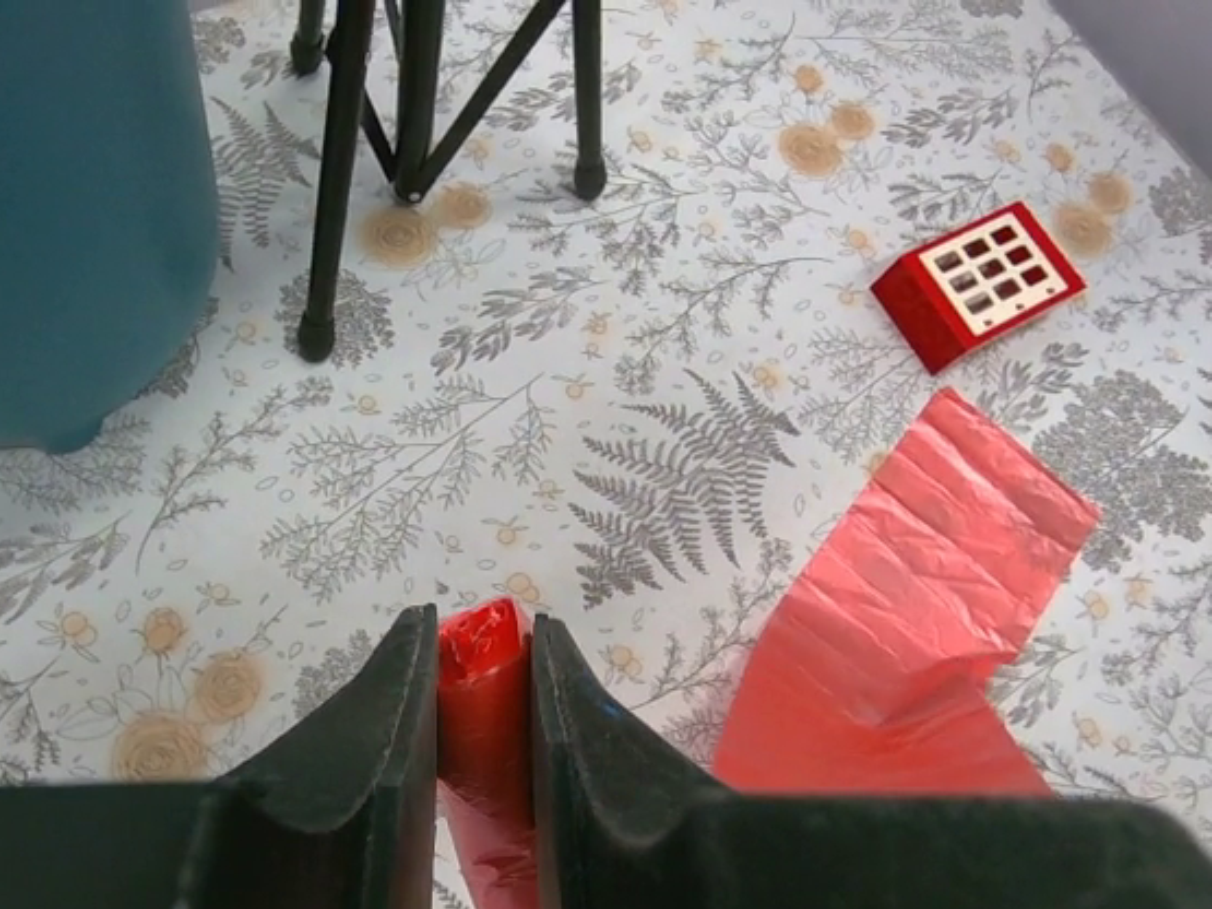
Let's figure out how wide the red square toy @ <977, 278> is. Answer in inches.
roughly 2.5 inches
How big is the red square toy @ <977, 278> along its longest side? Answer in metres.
About 0.100 metres, I think.
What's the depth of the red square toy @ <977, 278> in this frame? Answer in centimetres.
About 46.8 centimetres from the camera.
